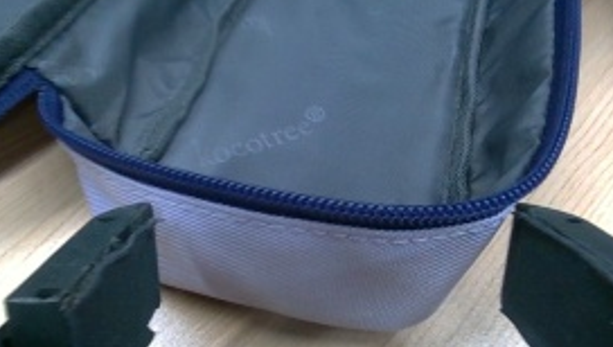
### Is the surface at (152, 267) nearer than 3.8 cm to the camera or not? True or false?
false

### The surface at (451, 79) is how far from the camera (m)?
0.170

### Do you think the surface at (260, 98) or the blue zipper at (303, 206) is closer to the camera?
blue zipper at (303, 206)

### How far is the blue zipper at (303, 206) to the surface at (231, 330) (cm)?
5.8

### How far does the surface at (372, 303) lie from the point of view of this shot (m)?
0.097

